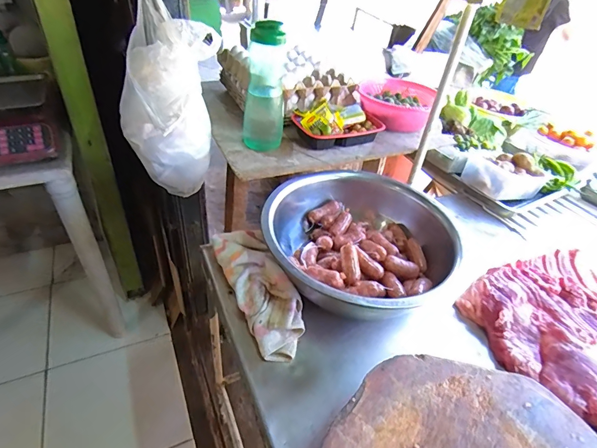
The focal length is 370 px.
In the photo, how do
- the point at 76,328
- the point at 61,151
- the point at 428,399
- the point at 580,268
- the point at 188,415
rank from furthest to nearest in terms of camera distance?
the point at 76,328 → the point at 188,415 → the point at 61,151 → the point at 580,268 → the point at 428,399

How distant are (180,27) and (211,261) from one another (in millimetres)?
469

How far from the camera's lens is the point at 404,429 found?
0.442 metres

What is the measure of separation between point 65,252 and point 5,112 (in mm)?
816

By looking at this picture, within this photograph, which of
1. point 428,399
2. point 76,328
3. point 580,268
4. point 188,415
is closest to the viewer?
point 428,399

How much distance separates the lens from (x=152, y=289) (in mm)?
1441

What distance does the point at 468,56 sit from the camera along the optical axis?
53.92 inches

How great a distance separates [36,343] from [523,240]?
153.1cm

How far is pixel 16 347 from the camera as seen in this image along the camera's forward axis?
4.093ft

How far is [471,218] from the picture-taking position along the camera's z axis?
38.23 inches

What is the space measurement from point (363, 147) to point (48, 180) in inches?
29.72

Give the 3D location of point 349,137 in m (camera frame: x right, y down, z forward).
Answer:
(0.118, -0.200, 0.855)

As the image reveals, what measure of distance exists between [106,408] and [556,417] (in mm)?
1163

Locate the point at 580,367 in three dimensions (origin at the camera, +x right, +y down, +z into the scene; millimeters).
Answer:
(449, 228, 590)

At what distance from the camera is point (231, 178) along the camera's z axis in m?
1.034

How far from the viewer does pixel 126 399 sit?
114.6cm

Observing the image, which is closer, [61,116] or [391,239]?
[391,239]

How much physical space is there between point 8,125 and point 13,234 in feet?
2.371

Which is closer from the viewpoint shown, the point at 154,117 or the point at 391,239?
the point at 154,117

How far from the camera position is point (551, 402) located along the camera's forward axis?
0.486 meters

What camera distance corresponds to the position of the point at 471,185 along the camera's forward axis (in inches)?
40.16

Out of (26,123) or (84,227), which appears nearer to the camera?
(26,123)

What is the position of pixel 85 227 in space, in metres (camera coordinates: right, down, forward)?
(-0.603, 0.010, 1.049)
